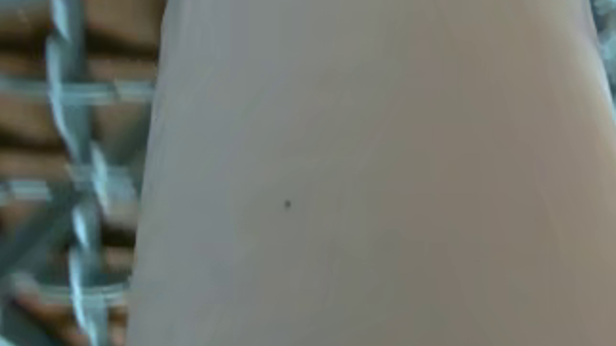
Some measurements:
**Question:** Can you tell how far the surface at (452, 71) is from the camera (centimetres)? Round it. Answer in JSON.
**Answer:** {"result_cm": 7}

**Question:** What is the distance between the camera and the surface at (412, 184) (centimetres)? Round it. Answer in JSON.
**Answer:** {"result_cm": 6}

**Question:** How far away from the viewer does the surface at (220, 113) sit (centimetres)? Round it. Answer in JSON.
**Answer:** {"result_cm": 8}

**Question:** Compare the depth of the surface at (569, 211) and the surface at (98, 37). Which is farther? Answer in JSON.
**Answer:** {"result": "surface at (98, 37)"}

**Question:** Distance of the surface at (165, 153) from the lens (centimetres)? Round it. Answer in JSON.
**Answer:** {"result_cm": 9}

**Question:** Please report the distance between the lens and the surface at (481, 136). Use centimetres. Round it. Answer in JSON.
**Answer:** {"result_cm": 7}

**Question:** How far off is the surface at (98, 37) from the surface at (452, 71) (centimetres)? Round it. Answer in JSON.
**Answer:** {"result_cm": 18}

